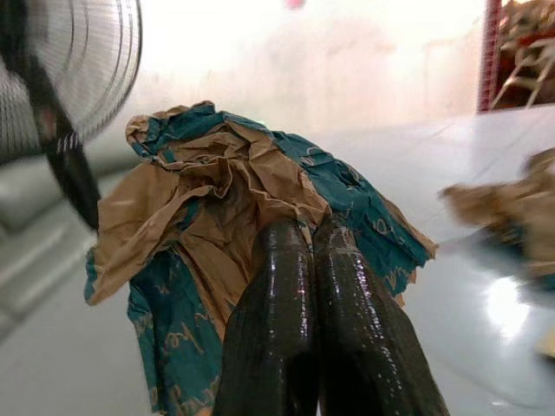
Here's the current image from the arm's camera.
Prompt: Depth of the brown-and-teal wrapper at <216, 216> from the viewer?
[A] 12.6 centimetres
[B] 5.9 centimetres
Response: A

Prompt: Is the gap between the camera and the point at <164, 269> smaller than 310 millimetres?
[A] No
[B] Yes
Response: B

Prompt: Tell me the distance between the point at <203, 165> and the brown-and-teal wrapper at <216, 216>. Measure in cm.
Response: 1.8 centimetres

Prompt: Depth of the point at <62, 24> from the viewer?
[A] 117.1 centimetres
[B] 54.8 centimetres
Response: B

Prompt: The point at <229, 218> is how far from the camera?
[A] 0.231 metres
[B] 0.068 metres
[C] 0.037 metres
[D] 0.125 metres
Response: D

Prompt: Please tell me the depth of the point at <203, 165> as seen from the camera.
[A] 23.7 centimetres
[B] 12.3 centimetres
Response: B

